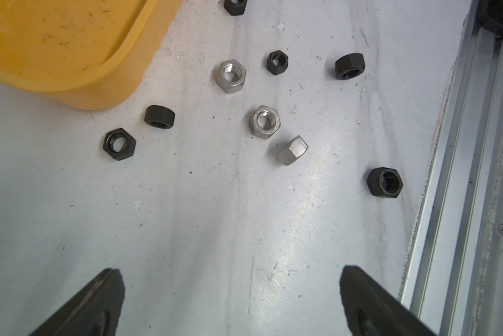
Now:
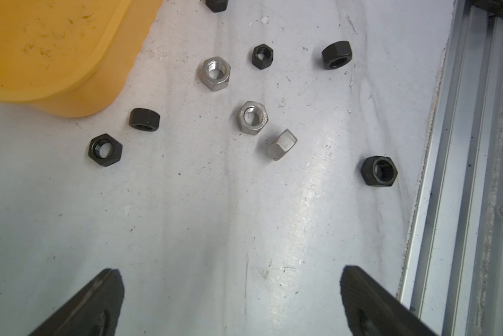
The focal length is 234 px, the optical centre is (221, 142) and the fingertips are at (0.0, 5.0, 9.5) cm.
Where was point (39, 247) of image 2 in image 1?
[49, 236]
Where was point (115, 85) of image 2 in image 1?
[133, 81]
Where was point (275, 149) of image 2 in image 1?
[286, 154]
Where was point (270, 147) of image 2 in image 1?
[281, 152]
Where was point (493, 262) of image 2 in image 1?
[489, 277]
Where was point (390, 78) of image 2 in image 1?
[399, 92]
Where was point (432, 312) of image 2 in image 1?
[429, 322]
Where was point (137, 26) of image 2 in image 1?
[159, 24]
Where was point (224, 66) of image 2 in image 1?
[240, 69]
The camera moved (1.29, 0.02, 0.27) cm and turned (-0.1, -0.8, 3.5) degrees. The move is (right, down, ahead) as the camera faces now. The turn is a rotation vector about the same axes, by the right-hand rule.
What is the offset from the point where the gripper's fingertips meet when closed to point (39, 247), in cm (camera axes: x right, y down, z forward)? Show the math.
Match in image 1: (49, 236)
Lens distortion: small
Without the rotation = (49, 236) rotated by (0.1, 0.8, -3.5) degrees = (60, 245)
Shift in x = 60 − 39 = 21 px
Pixels from centre = 60 − 221 = -161 px
Depth = (focal length × move right − pixels from centre × move ahead) / shift = (234 × 1.29 − (-161) × 0.27) / 21 = (301.86 − (-43.47)) / 21 = 345.33 / 21 = 16.4 cm
Right of the camera ≈ -12.8 cm
Down from the camera ≈ 6.9 cm
From the fingertips = (right, down, depth) − fingertips = (-12.8, 6.9, 16.4) − (0.0, 5.0, 9.5) = (-12.8, 1.9, 6.9) cm
Would closing now pinch that exact spot? no
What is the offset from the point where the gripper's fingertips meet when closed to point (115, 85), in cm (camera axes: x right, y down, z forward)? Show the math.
Match in image 1: (133, 81)
Lens distortion: small
Without the rotation = (133, 81) rotated by (0.1, 0.8, -3.5) degrees = (133, 86)
Shift in x = 133 − 115 = 18 px
Pixels from centre = 133 − 221 = -88 px
Depth = (focal length × move right − pixels from centre × move ahead) / shift = (234 × 1.29 − (-88) × 0.27) / 18 = (301.86 − (-23.76)) / 18 = 325.62 / 18 = 18.1 cm
Right of the camera ≈ -8.2 cm
Down from the camera ≈ -4.2 cm
From the fingertips = (right, down, depth) − fingertips = (-8.2, -4.2, 18.1) − (0.0, 5.0, 9.5) = (-8.2, -9.2, 8.6) cm
Would closing now pinch that exact spot? no
